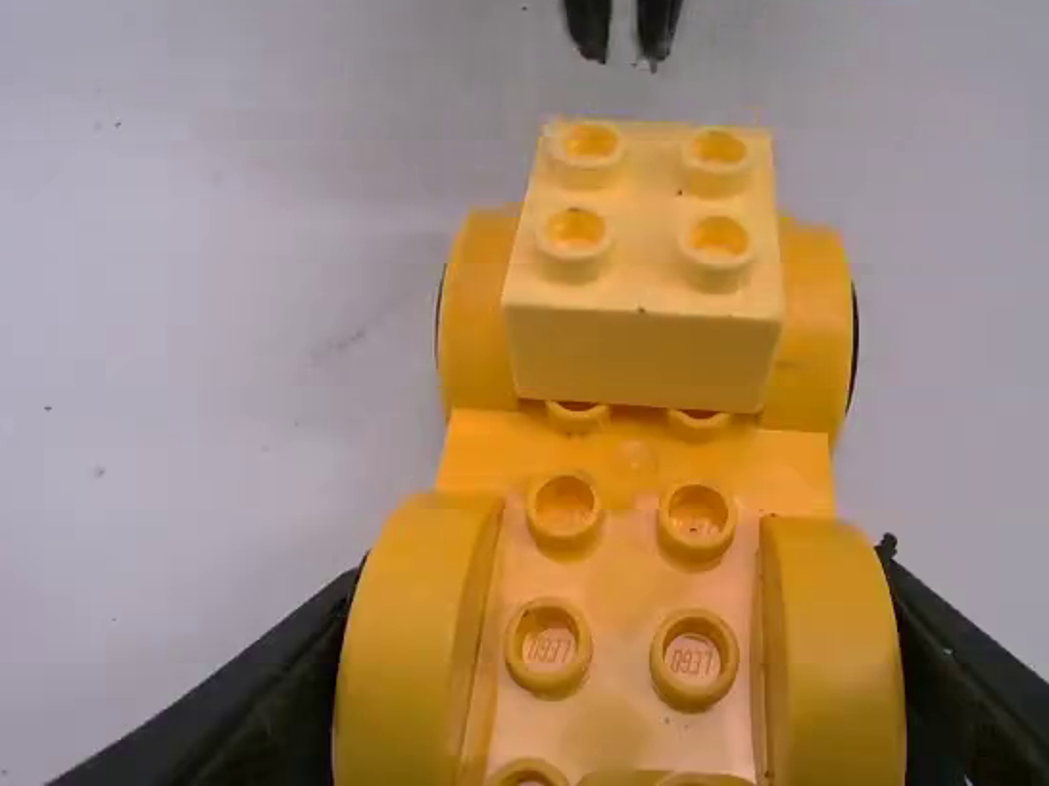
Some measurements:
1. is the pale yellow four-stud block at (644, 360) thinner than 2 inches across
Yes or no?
yes
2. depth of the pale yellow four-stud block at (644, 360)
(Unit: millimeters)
90 millimeters
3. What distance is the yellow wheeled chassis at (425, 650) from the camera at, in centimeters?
7.3 centimeters
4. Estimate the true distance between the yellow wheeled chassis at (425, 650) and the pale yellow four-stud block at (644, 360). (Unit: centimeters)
3.9 centimeters
